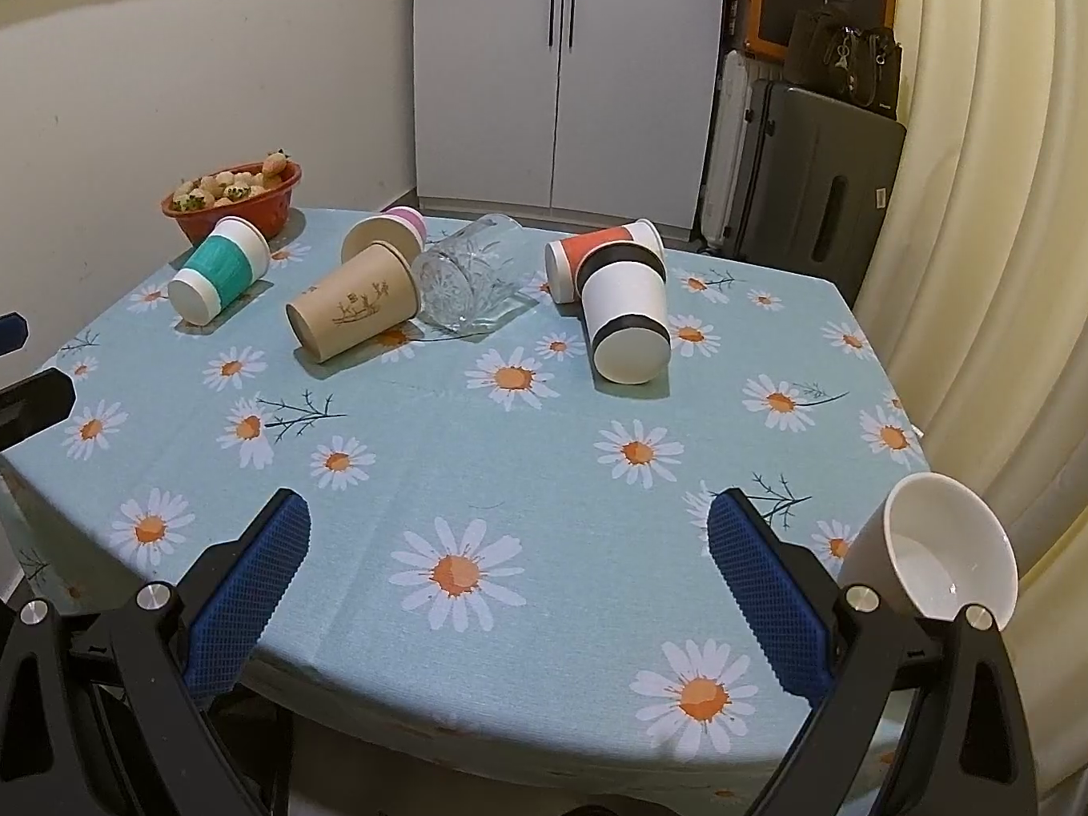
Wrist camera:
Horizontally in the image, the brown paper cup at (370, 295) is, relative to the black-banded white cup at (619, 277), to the left.
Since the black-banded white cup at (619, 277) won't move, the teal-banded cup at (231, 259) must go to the right in the image to meet it.
